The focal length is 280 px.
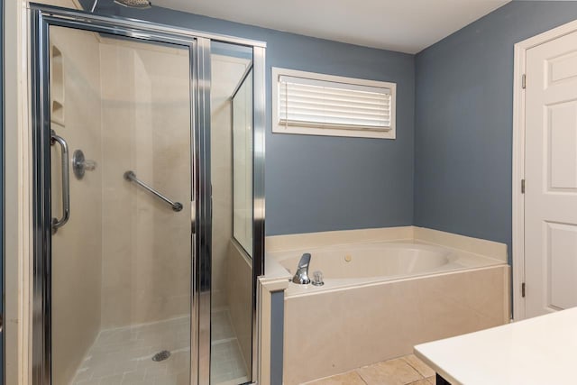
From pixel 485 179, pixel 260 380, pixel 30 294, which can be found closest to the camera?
pixel 30 294

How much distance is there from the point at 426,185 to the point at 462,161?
1.37 feet

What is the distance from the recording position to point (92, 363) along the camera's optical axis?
1.64 m

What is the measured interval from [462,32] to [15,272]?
126 inches

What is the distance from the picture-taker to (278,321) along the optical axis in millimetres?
1476

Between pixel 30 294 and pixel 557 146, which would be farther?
pixel 557 146

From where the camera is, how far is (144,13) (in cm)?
203

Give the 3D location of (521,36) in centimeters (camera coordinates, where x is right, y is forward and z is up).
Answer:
(158, 191, 106)

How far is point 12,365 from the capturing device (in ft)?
3.47

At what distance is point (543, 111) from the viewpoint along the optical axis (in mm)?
1804

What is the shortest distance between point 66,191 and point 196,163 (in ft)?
2.15

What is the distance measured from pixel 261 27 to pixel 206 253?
1884mm

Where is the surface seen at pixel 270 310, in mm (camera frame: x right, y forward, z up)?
(-96, 1460, -613)

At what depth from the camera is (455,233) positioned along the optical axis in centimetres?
242

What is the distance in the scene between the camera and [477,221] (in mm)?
2238

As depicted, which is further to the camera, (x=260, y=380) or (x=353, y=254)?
(x=353, y=254)

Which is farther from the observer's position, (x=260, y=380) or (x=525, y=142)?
(x=525, y=142)

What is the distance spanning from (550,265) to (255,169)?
6.45 ft

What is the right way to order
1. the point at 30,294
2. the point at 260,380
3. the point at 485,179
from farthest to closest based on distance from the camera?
1. the point at 485,179
2. the point at 260,380
3. the point at 30,294

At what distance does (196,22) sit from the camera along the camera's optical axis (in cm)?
215

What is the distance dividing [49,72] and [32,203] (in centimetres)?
57

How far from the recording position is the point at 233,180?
1.63 metres

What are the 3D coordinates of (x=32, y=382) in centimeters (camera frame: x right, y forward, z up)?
(-105, 115, -78)
